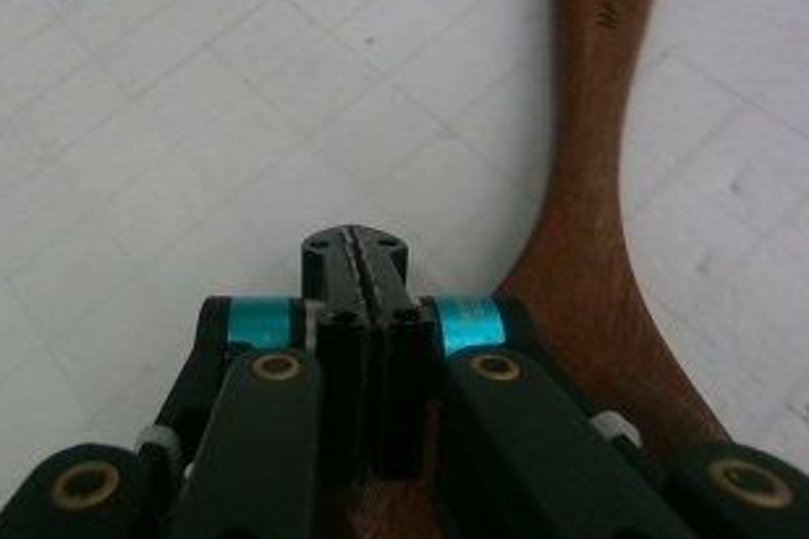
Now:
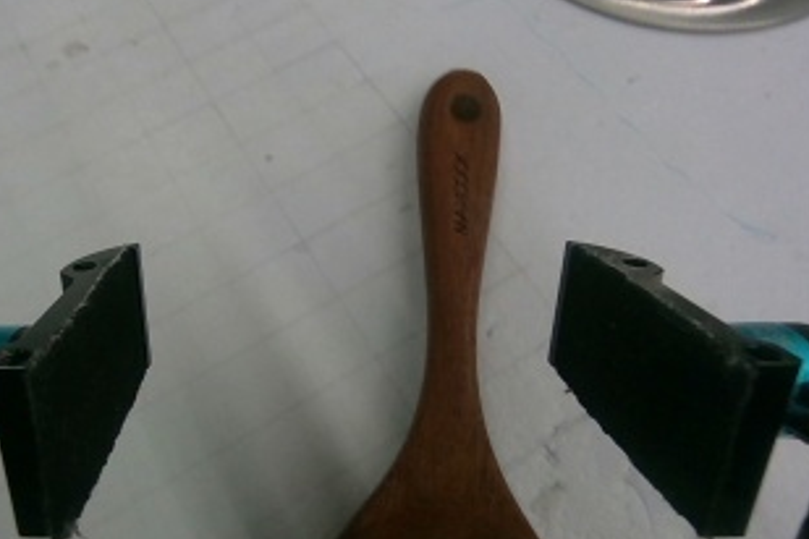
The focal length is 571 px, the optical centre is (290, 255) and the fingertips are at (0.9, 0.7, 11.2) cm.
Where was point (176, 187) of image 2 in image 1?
[261, 95]
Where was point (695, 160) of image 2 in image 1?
out of view
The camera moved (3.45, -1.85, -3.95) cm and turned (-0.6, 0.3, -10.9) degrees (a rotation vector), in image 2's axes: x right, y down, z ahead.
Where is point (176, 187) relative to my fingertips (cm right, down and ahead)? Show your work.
In image 1: (261, 95)
Lens distortion: small
Without the rotation = (261, 95) rotated by (0.6, -0.3, 10.9) degrees = (289, 86)
Parallax in x = 289 - 176 = 113 px
Pixels from centre = 289 - 290 = -1 px
Depth = (focal length * move right - pixels from centre * move ahead) / parallax = (571 * 3.45 - (-1) * (-3.95)) / 113 = (1969.95 - 3.95) / 113 = 1966 / 113 = 17.4 cm
Right of the camera = (x - centre x) * depth / focal length = (176 - 290) * 17.4 / 571 = -3.5 cm
Down from the camera = (y - centre y) * depth / focal length = (187 - 255) * 17.4 / 571 = -2.1 cm
Offset = (right, down, depth) - fingertips = (-3.5, -2.1, 17.4) - (0.9, 0.7, 11.2) = (-4.4, -2.8, 6.2) cm
Would closing now pinch that exact spot? no
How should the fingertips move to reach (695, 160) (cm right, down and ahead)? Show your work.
In image 1: out of view, so can't triangulate
Depth by eye: about 16.6 cm
Right of the camera = (x - centre x) * depth / focal length = (695 - 290) * 16.6 / 571 = 11.8 cm
Down from the camera = (y - centre y) * depth / focal length = (160 - 255) * 16.6 / 571 = -2.8 cm
Offset = (right, down, depth) - fingertips = (11.8, -2.8, 16.6) - (0.9, 0.7, 11.2) = (10.9, -3.5, 5.4) cm
Would closing now pinch that exact spot? no
